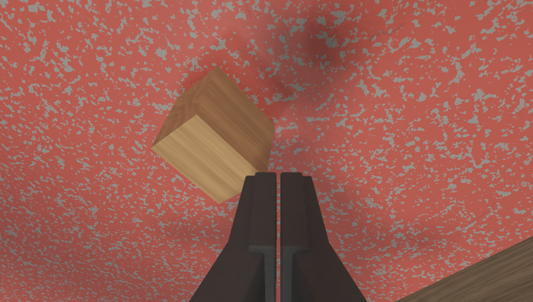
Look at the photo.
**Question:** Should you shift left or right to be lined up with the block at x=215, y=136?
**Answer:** Left.

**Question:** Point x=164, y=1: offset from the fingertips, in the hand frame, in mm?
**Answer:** 40 mm left, 47 mm up, 51 mm forward.

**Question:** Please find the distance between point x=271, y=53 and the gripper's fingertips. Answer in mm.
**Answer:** 59 mm.

